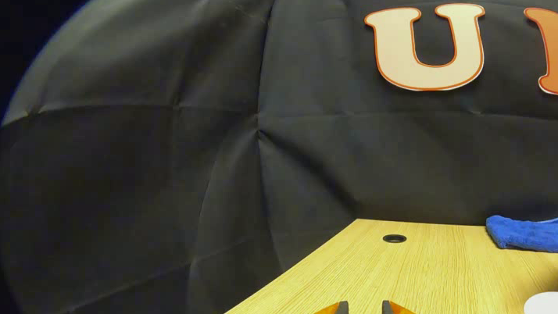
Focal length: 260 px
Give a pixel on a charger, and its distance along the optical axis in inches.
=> not in view
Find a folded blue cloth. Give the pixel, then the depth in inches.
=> column 552, row 235, 10.1 inches
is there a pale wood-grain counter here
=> yep
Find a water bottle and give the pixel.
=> not in frame
